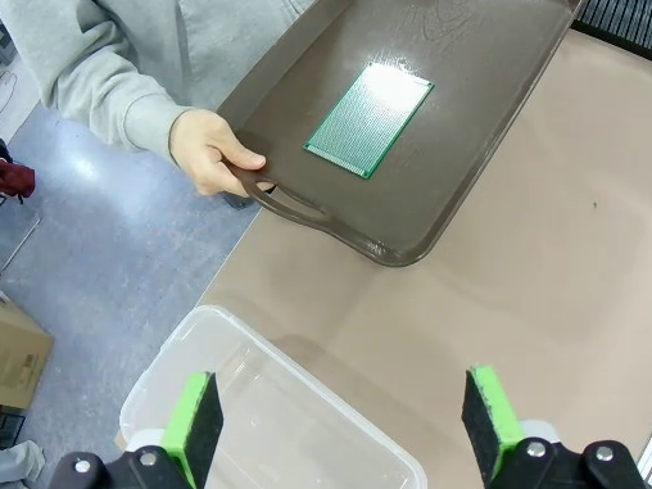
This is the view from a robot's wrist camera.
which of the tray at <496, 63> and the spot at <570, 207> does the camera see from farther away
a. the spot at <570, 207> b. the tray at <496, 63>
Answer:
a. the spot at <570, 207>
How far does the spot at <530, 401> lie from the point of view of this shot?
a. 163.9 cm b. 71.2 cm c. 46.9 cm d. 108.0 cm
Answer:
c. 46.9 cm
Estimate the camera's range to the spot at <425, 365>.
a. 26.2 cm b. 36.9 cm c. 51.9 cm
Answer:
c. 51.9 cm
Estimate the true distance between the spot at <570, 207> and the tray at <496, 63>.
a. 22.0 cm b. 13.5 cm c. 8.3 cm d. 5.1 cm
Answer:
a. 22.0 cm
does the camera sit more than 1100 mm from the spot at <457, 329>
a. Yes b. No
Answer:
b. No
